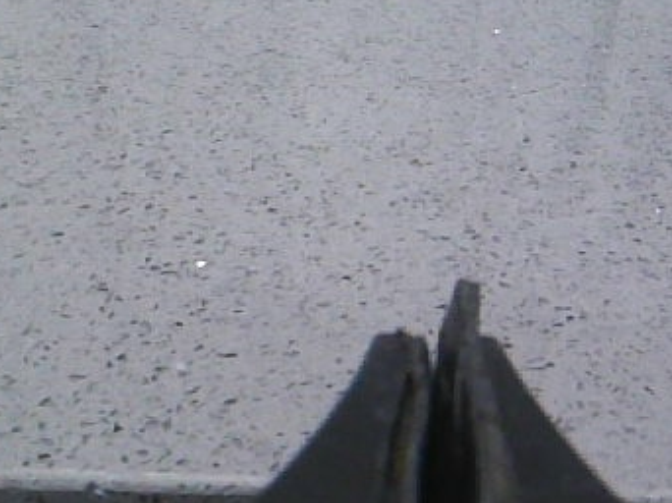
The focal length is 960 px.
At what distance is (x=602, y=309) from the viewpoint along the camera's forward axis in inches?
9.19

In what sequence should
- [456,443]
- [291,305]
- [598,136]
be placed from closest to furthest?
[456,443]
[291,305]
[598,136]

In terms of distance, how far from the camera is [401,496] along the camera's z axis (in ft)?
0.292

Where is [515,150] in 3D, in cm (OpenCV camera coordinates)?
(5.7, -3.2, 30.3)

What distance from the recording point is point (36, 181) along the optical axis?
0.283m

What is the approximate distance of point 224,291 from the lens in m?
0.240

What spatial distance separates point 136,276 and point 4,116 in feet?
0.337

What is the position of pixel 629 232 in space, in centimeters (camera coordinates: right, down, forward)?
(8.2, -0.5, 26.3)

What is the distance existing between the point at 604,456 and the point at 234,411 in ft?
0.250

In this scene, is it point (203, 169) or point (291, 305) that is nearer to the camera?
point (291, 305)

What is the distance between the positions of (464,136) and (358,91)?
48mm

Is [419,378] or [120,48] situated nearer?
[419,378]

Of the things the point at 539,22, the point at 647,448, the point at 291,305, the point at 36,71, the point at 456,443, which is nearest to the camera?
the point at 456,443

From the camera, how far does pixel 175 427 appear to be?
20.3 centimetres

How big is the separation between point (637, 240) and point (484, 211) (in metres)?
0.043

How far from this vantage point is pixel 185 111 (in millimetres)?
322

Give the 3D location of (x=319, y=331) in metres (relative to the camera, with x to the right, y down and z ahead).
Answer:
(-0.004, 0.018, 0.228)

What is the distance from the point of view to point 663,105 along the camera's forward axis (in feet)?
1.090

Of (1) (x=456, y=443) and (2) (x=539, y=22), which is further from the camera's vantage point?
(2) (x=539, y=22)

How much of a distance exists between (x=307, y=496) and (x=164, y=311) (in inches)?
6.23

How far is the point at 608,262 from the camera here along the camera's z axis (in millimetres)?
250

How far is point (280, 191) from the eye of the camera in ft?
0.917

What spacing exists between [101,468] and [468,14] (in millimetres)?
275
